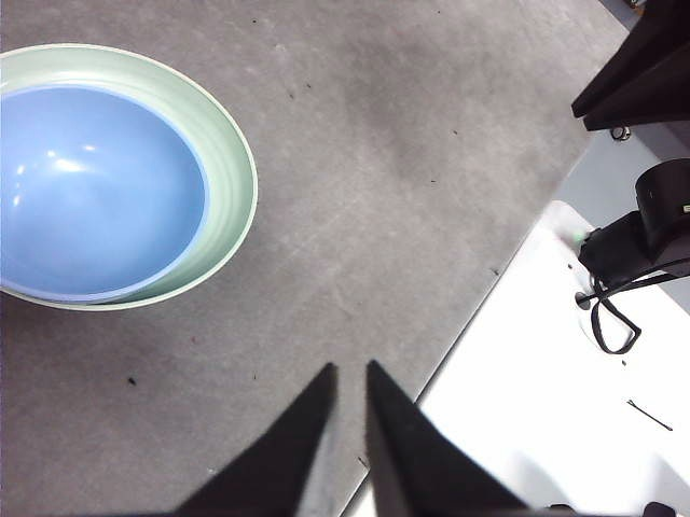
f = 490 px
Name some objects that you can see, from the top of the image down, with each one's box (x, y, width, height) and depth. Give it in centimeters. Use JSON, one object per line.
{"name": "light green bowl", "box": [0, 44, 258, 267], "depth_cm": 32.5}
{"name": "blue bowl", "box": [0, 85, 208, 218], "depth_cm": 30.9}

